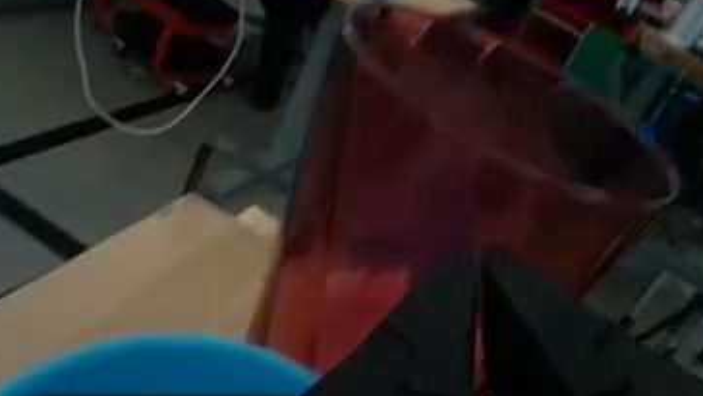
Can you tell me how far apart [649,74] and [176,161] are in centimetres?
156.9

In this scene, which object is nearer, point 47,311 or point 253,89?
point 47,311

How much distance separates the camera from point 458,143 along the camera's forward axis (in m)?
0.131

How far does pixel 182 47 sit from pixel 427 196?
2.393 metres

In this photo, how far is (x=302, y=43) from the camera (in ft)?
8.402

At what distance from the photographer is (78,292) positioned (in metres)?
0.252

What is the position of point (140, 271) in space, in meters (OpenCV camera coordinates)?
(-0.086, 0.030, 0.271)

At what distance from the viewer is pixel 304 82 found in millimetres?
2273

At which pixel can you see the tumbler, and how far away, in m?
(439, 186), 0.135 m

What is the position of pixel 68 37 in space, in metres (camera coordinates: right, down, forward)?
(-1.086, -0.623, 2.525)

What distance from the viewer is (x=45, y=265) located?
1.602 m

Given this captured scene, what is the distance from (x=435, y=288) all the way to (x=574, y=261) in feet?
0.206

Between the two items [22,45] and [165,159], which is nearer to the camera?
[165,159]

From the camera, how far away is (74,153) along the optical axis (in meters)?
1.986

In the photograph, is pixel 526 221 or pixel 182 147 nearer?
pixel 526 221

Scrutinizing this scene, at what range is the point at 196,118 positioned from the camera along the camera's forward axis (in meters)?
2.421

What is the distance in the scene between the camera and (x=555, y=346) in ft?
0.221
